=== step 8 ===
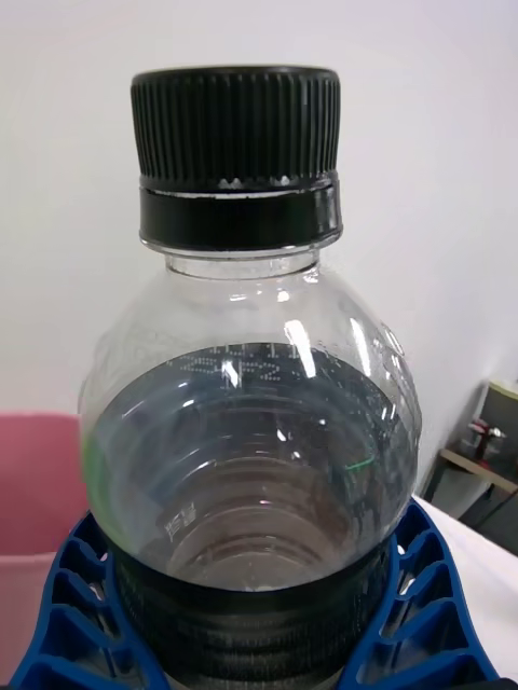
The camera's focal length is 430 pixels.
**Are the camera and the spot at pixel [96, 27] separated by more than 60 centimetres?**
no

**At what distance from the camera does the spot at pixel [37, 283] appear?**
The depth is 33 centimetres.

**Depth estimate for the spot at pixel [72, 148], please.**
The camera is 31 centimetres from the spot at pixel [72, 148].

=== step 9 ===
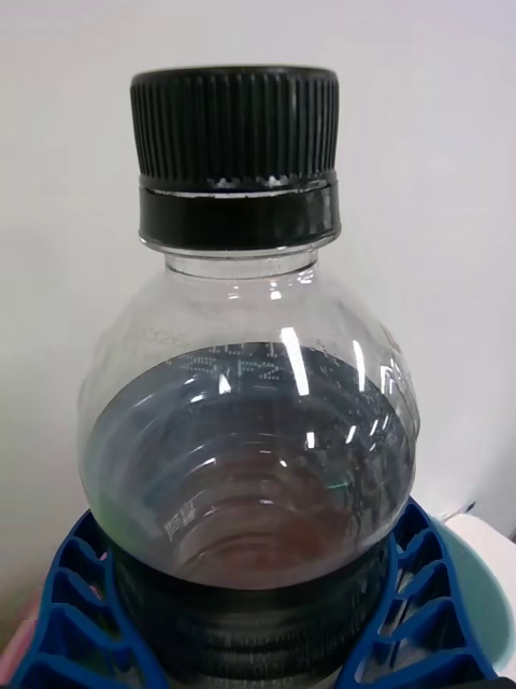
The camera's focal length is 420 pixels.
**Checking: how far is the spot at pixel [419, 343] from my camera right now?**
It's about 39 centimetres away.

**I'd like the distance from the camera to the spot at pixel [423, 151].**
Roughly 28 centimetres from the viewpoint.

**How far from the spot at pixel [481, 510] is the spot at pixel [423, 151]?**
Somewhere around 78 centimetres.

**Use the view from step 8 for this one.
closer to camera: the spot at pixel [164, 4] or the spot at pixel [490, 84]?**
The nearer one is the spot at pixel [164, 4].

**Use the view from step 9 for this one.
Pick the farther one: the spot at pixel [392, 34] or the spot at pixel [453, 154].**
My answer is the spot at pixel [453, 154].

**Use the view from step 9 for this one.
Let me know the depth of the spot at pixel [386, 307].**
33 centimetres or so.

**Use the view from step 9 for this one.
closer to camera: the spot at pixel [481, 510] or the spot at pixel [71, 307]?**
That's the spot at pixel [71, 307].

